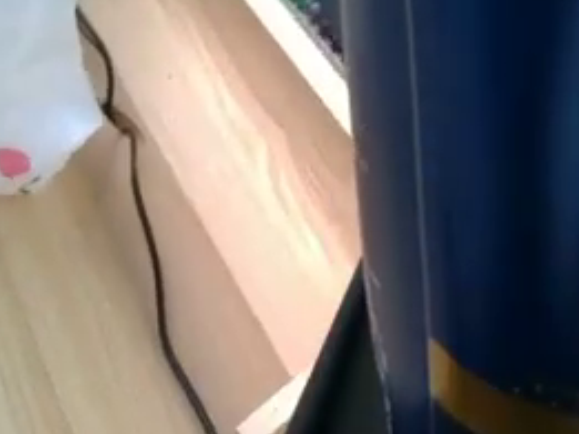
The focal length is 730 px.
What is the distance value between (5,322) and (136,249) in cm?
16.4

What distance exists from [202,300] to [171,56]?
9.33 inches

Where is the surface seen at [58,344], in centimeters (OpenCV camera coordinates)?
(-10.5, 6.1, 36.3)

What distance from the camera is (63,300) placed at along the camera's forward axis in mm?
395

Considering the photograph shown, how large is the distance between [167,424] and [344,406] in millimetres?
316

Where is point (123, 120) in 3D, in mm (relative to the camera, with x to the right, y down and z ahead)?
(-132, -78, 645)

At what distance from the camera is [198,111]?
626mm

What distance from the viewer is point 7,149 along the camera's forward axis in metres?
0.388

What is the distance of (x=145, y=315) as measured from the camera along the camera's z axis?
449 mm

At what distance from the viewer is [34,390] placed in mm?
325

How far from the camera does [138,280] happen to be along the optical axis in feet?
1.560

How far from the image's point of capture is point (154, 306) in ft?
1.529

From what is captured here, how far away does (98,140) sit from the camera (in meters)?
0.592

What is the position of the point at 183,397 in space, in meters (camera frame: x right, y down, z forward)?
(-0.057, 0.100, 0.413)

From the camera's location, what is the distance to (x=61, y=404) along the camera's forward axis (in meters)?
0.331
